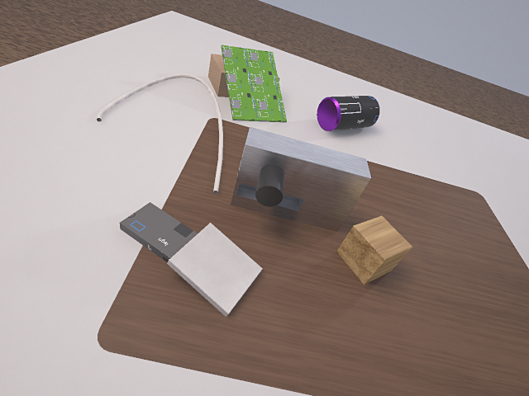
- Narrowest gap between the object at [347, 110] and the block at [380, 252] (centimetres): 26 cm
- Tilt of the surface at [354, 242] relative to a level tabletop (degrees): 90°
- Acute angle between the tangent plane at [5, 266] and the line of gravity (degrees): 90°
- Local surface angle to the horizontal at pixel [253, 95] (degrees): 29°
